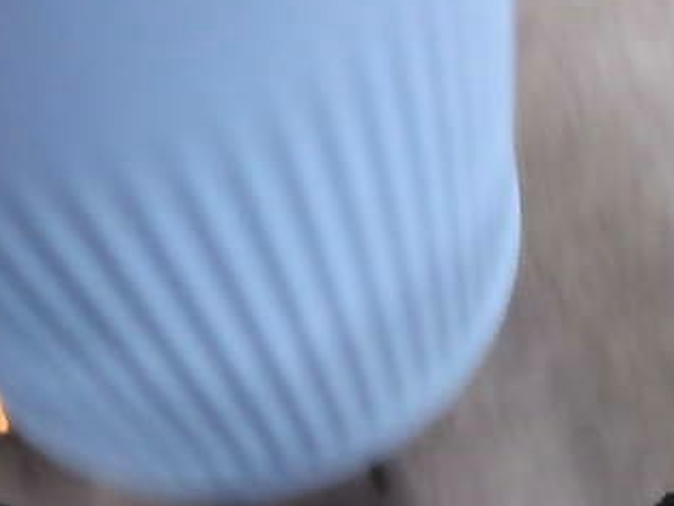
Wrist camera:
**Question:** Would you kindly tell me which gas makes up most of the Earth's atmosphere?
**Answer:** Nitrogen gas

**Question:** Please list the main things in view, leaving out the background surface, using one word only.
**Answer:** Cup

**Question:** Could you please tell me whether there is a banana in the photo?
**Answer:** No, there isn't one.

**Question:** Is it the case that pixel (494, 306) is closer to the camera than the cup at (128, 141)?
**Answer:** nope

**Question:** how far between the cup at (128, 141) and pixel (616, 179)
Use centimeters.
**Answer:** roughly 13.8 centimetres

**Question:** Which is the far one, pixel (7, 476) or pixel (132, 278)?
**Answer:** pixel (7, 476)

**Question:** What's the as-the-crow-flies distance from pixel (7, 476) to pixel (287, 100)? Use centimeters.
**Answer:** 12.0 centimetres or so.

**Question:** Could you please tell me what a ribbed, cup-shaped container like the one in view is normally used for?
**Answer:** It is normally used for holding drinks or other contents.

